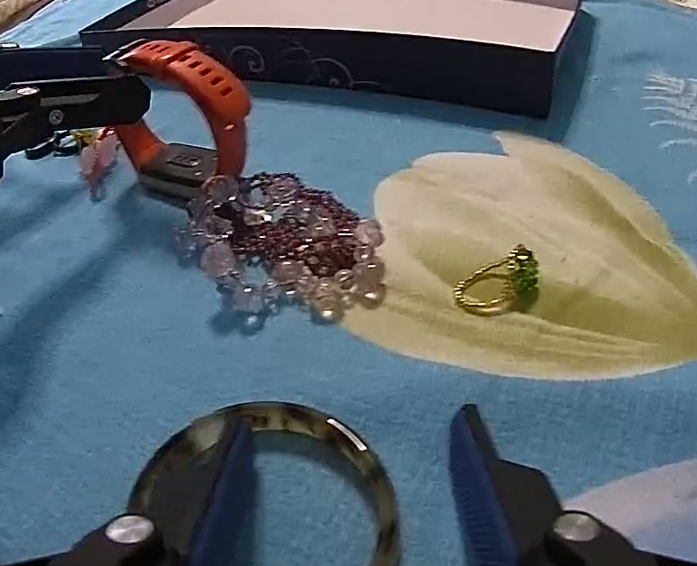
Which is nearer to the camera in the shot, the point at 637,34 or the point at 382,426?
the point at 382,426

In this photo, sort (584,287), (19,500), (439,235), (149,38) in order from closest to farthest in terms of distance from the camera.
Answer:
(19,500), (584,287), (439,235), (149,38)

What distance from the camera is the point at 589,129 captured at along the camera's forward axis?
21.8 centimetres

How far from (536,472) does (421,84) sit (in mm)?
196

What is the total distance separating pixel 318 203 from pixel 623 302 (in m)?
0.107

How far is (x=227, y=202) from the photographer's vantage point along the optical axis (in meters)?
0.188

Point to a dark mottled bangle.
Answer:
(264, 535)

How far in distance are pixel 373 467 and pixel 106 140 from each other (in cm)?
19.7

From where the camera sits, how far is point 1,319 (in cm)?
17.3

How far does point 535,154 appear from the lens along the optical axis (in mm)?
205

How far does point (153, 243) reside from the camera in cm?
19.3

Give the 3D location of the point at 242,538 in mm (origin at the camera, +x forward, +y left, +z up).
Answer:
(114, 24, -58)

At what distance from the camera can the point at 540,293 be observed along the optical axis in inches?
6.10

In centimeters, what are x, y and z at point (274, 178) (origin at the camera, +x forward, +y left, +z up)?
(20.9, 2.8, 4.0)

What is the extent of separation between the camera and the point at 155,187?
0.215 m

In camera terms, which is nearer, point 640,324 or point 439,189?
point 640,324

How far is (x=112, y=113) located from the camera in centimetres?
17.9

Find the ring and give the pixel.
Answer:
[503,281]

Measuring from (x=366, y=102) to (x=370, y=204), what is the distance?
7.8 cm
